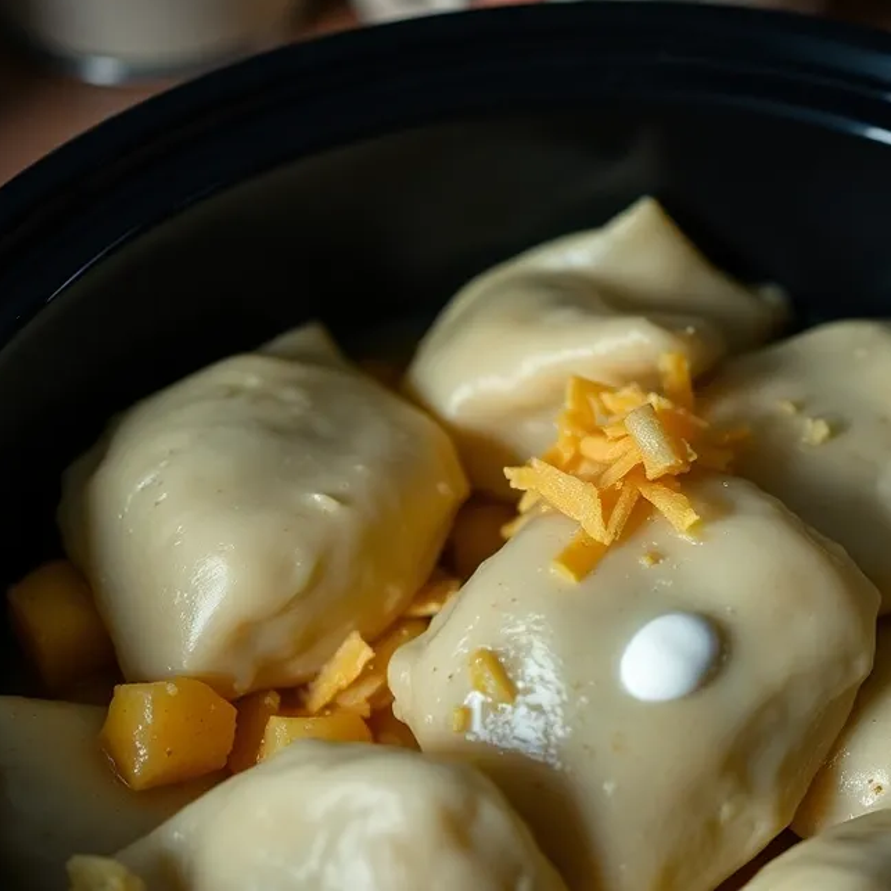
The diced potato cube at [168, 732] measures 0.021 metres across.
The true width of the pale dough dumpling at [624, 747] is 0.065 metres.
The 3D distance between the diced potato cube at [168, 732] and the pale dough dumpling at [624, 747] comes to 0.074 metres.
